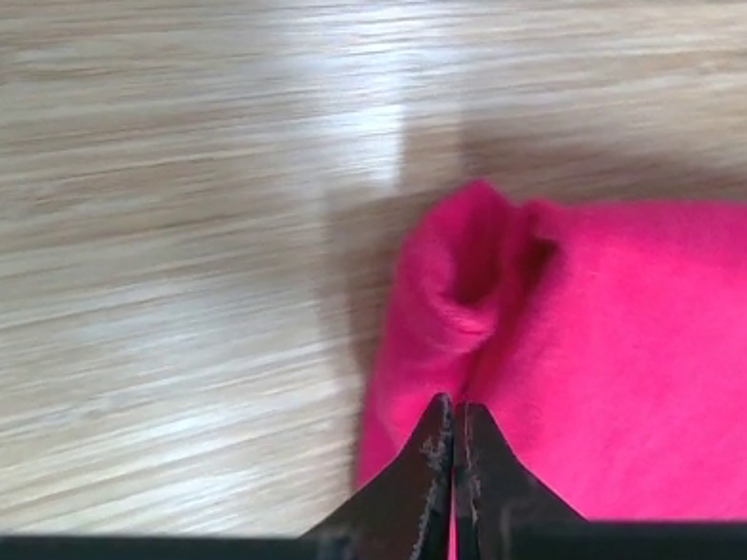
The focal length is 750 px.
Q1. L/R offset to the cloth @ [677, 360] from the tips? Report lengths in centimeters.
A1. right by 5.5

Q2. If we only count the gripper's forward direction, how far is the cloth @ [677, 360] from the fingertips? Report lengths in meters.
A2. 0.033

